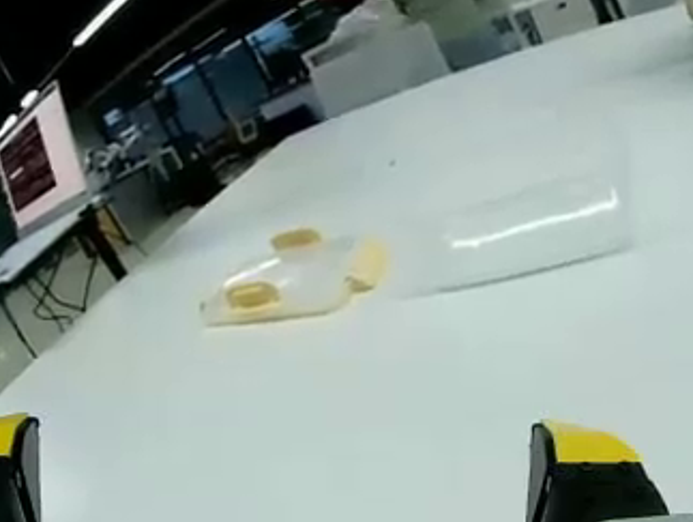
farther from viewpoint point (136, 200) vs point (219, 499)	point (136, 200)
viewer distance to point (445, 22)	224.4 centimeters
point (552, 308) distance from point (219, 87)	572.4 centimeters
point (370, 211) z distance from camera	52.9 centimeters
distance from camera to point (219, 87)	526.1 centimeters
point (552, 308) observed depth	26.1 centimeters
